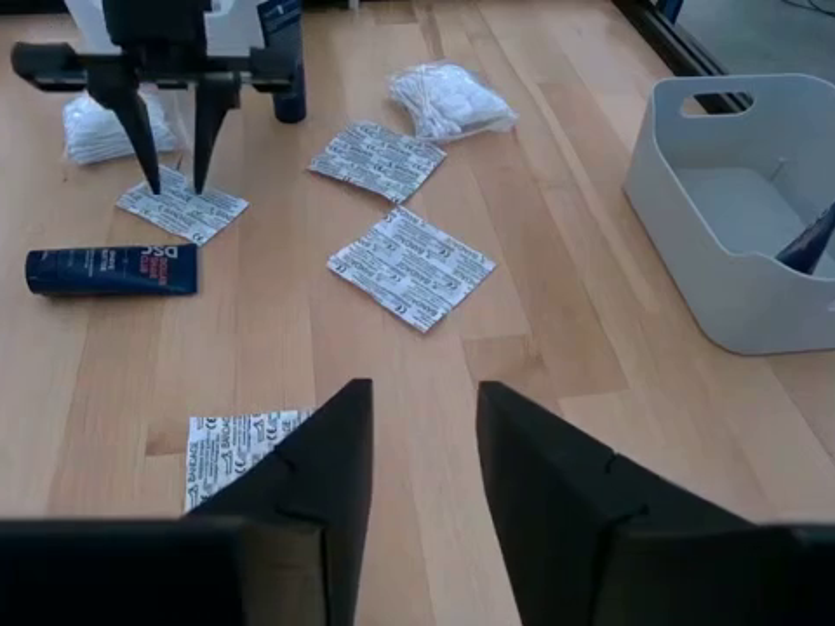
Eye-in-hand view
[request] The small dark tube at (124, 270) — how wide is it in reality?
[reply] Approximately 3.2 cm
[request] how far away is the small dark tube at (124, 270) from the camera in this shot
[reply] Approximately 36.7 cm
